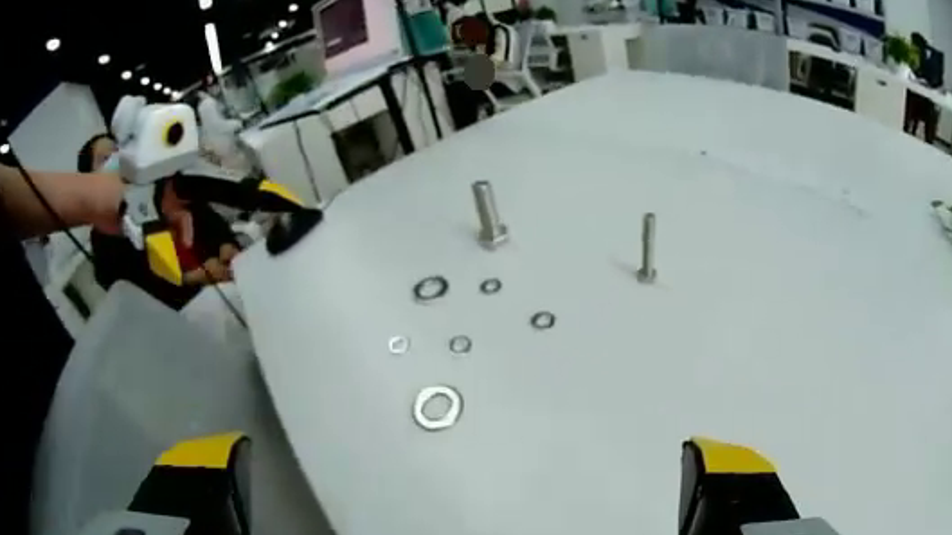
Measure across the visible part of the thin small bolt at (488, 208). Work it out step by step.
Real size ≈ 6.4 cm
Opposite edges: (485, 180), (494, 246)
Apparent size = sqrt((494 - 485)^2 + (246 - 180)^2) = 67 px
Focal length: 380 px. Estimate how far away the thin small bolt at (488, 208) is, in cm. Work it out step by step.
Distance = focal length * real size / apparent size = 380 * 6.4 / 67 = 36.3 cm
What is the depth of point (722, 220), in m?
0.31
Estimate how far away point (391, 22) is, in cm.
69.0
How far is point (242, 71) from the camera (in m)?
3.20
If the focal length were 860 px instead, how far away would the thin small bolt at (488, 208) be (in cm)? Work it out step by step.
Distance = focal length * real size / apparent size = 860 * 6.4 / 67 = 82.1 cm
